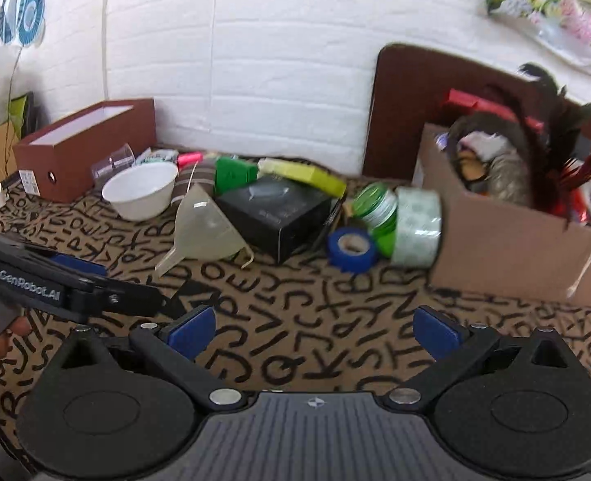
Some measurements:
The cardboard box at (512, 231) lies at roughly 24.6 cm from the camera.
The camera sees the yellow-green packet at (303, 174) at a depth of 38.4 cm.
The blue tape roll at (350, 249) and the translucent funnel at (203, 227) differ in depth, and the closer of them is the translucent funnel.
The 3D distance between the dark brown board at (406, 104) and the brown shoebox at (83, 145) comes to 55.7 cm.
